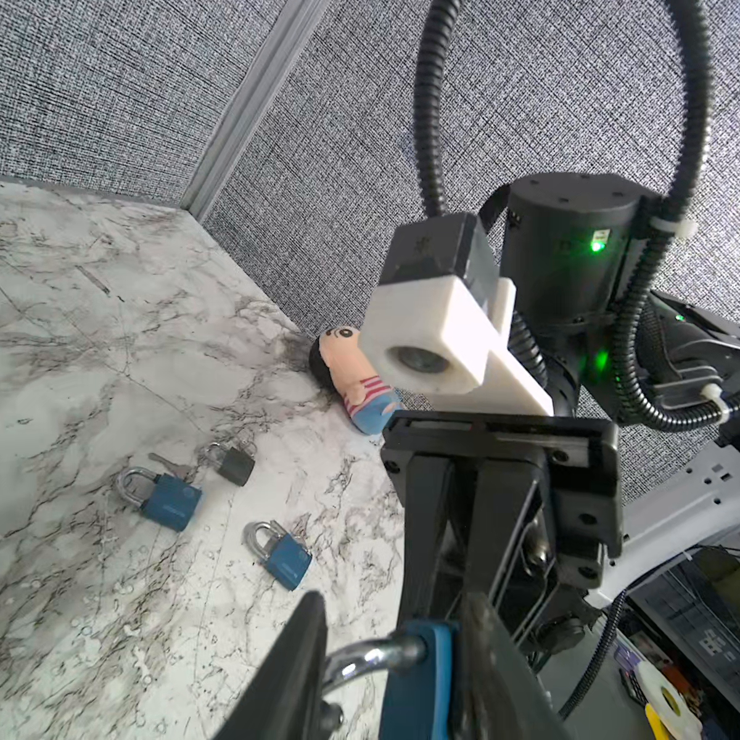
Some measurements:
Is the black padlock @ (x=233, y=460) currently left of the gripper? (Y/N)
Y

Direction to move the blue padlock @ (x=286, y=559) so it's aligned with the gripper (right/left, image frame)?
right

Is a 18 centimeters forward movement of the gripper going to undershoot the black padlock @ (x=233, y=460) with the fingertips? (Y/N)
Y

